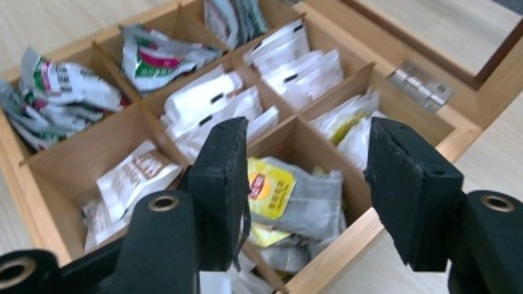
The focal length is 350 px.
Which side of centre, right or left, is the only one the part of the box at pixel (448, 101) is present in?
right
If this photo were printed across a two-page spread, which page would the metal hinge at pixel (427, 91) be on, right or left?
right
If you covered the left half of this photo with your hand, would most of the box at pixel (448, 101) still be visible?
yes
